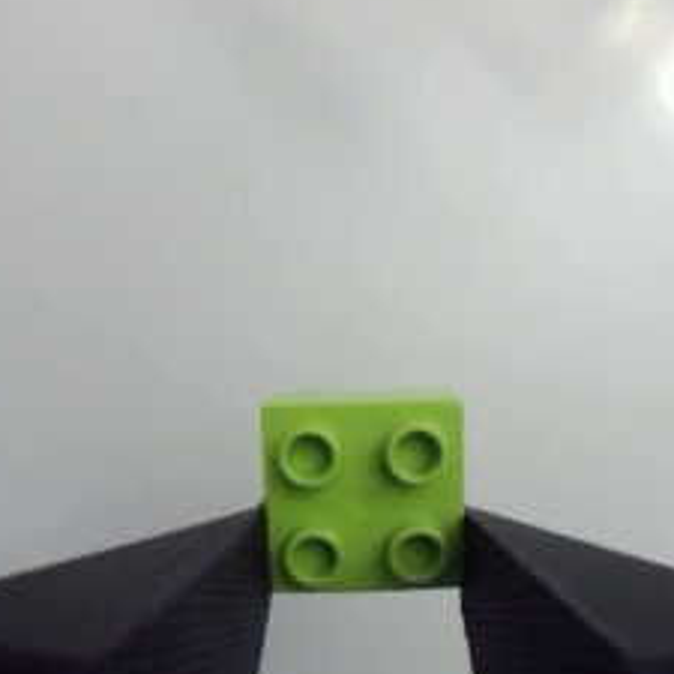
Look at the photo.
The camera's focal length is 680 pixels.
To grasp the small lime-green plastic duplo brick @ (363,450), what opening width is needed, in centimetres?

3.1 centimetres

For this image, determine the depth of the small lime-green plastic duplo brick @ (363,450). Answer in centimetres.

10.3 centimetres

